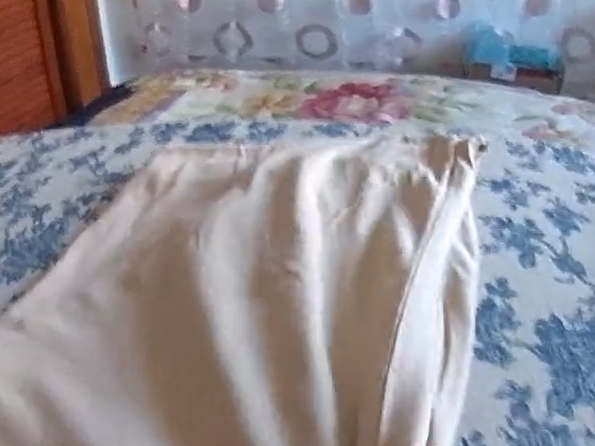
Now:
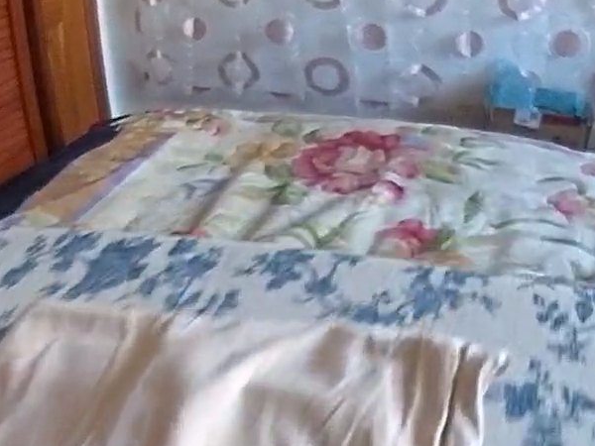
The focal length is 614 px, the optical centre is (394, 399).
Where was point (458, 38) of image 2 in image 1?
[437, 2]
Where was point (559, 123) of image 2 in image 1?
[533, 75]
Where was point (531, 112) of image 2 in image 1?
[506, 67]
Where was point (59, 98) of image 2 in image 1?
[76, 63]
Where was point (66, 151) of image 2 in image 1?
[85, 110]
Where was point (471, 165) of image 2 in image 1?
[454, 107]
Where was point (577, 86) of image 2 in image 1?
[549, 43]
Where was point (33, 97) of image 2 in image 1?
[54, 62]
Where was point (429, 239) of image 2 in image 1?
hidden
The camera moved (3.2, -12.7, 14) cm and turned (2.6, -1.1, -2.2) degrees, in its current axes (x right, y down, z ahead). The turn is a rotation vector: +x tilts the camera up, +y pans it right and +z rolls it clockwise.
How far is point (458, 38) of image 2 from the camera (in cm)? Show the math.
Match in image 1: (437, 2)
Lens distortion: too large to triangulate
Estimated depth: about 167.8 cm
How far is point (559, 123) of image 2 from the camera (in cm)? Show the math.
Match in image 1: (533, 75)
Lens distortion: too large to triangulate
Estimated depth: about 159.4 cm
